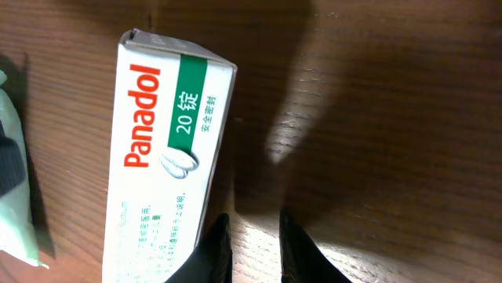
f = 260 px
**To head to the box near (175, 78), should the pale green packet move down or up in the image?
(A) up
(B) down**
A

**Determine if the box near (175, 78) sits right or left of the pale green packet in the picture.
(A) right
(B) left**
A

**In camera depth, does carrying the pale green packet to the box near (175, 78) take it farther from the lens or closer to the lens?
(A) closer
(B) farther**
A

